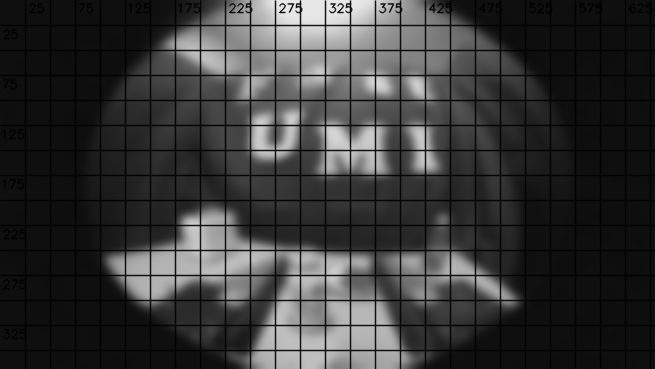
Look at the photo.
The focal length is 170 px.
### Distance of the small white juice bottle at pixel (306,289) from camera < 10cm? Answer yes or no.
No.

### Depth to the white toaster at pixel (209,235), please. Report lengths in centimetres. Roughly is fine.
42cm.

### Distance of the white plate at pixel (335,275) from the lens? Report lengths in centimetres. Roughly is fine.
43cm.

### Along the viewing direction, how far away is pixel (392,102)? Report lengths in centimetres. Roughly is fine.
79cm.

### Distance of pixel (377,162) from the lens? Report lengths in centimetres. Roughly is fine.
77cm.

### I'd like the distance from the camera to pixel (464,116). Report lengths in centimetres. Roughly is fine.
67cm.

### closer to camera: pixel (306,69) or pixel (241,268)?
Pixel (241,268).

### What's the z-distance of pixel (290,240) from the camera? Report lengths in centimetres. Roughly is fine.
79cm.

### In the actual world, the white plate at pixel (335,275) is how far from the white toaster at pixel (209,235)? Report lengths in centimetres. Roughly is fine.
42cm.

